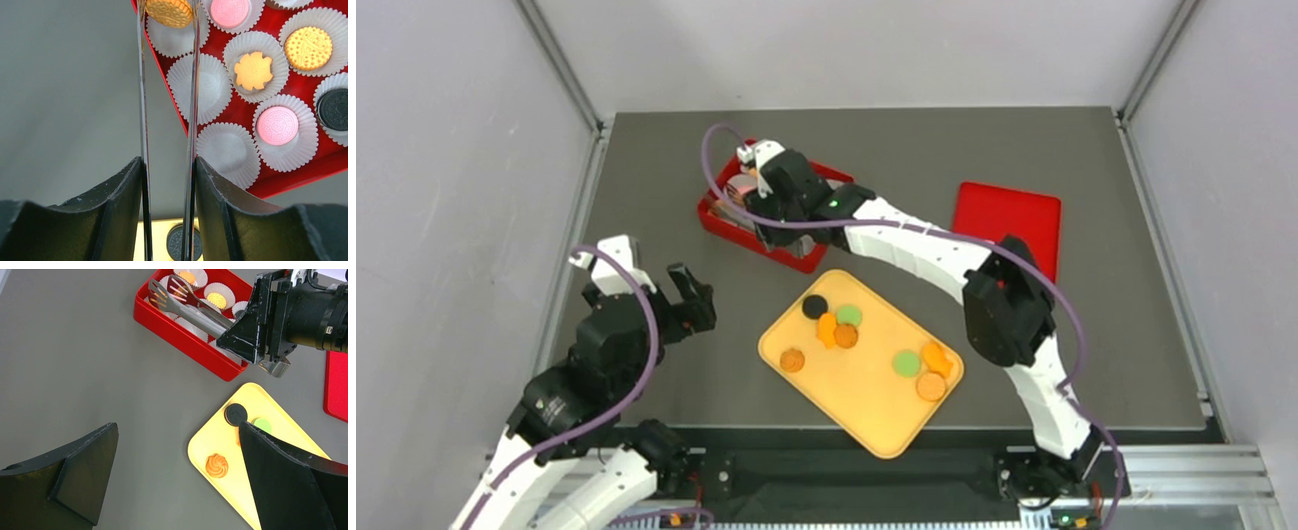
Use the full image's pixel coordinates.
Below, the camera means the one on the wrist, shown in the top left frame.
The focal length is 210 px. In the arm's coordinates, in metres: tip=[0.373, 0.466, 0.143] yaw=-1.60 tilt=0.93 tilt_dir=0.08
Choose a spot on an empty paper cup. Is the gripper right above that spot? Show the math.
Empty paper cup: at (170, 41)
Spot straight below the gripper: (183, 153)
Error right in the picture ≈ -0.013 m
Error up in the picture ≈ 0.129 m
Picture right, in the arm's axes = (cos(yaw), sin(yaw)) = (cos(-1.60), sin(-1.60)) = (-0.029, -1.000)
Picture up, in the arm's axes = (-sin(yaw), cos(yaw)) = (1.000, -0.029)
Move = error right × picture right + error up × picture up = -0.013 × (-0.029, -1.000) + 0.129 × (1.000, -0.029) = (0.129, 0.009) m
Goal = tip + move = (0.373, 0.466) + (0.129, 0.009) = (0.502, 0.475) m
Length of the move = √(0.129² + 0.009²) = 0.129 m
Lined up (within 0.02 m)? 0.129 ≥ 0.02, so no
